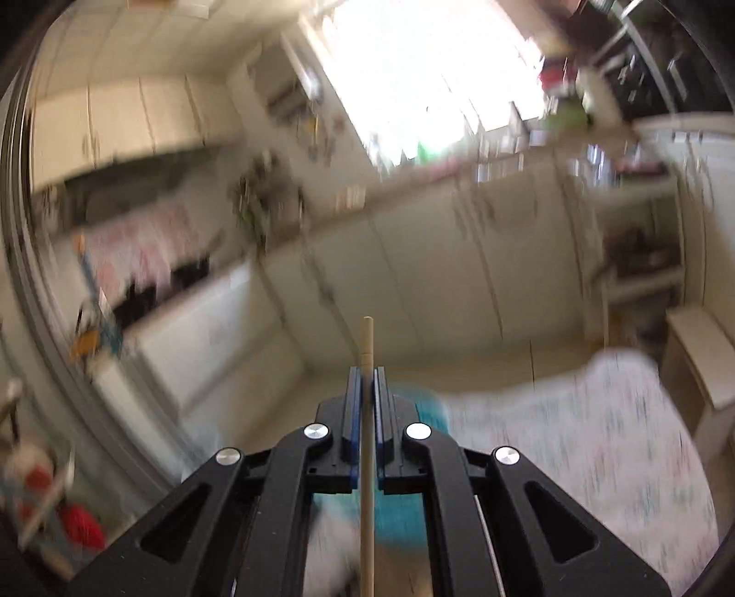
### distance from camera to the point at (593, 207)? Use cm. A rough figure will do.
Looks like 54 centimeters.

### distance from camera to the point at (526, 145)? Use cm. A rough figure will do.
Looks like 73 centimeters.

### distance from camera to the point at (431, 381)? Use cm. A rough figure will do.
Looks like 118 centimeters.

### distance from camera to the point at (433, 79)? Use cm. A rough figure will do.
Looks like 115 centimeters.

